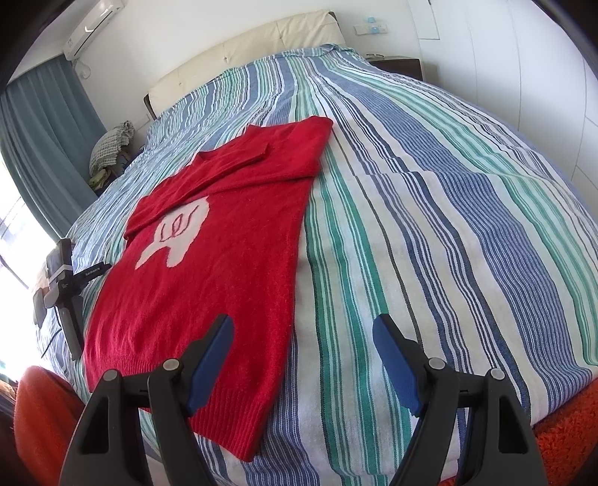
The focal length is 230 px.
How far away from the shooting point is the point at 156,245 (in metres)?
0.274

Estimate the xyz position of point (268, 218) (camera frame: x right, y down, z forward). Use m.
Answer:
(-0.033, -0.038, 0.222)

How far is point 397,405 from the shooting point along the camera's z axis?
0.328ft

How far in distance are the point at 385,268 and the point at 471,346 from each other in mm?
80

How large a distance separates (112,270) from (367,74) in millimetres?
875

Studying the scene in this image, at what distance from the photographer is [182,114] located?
1238mm

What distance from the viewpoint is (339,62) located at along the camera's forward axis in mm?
974

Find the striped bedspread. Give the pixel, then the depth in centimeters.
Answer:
(429, 224), 16.2 centimeters

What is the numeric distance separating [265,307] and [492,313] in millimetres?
157

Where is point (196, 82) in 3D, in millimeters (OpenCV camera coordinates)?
(-809, -1345, 1241)

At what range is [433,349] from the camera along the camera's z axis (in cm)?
10.9

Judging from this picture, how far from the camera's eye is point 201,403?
0.062 metres

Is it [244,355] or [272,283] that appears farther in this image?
[272,283]

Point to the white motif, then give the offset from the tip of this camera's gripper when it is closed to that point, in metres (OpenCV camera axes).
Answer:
[173, 233], offset (-0.176, -0.069, 0.149)

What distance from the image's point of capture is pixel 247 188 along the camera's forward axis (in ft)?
0.918

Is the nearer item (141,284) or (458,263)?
(458,263)

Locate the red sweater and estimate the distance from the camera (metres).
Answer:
(221, 261), 0.201 metres

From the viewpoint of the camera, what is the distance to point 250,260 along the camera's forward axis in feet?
0.626

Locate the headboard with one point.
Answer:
(243,56)

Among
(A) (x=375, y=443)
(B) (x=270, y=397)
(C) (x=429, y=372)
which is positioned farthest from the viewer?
(B) (x=270, y=397)

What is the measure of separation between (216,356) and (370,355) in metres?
0.086
